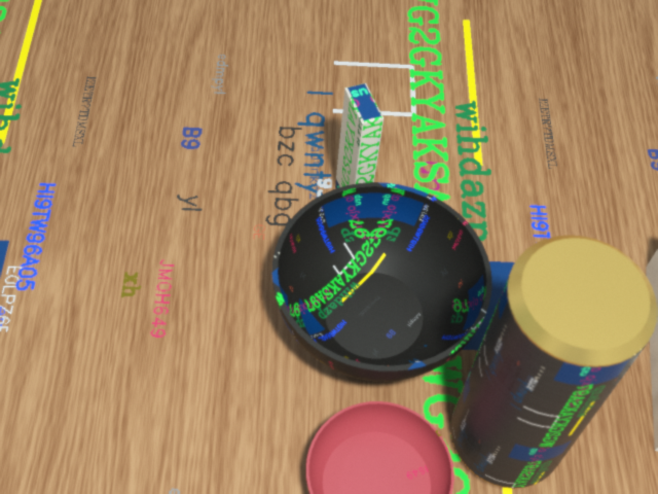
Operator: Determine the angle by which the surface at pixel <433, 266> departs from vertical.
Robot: approx. 41°
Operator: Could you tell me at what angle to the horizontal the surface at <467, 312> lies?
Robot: approx. 63°
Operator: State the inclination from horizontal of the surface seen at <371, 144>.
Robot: approx. 90°
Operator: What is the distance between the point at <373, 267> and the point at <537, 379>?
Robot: approx. 16.0 centimeters
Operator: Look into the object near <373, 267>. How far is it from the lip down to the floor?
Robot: approx. 4.2 centimeters
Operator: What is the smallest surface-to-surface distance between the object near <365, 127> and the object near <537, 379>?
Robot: approx. 11.1 centimeters
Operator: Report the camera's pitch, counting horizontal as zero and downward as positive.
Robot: approx. 57°
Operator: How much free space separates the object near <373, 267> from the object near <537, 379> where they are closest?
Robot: approx. 0.9 centimeters
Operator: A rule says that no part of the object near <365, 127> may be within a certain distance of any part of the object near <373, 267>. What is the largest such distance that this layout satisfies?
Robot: approx. 0.7 centimeters
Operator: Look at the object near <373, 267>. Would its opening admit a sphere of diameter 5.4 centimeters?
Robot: yep
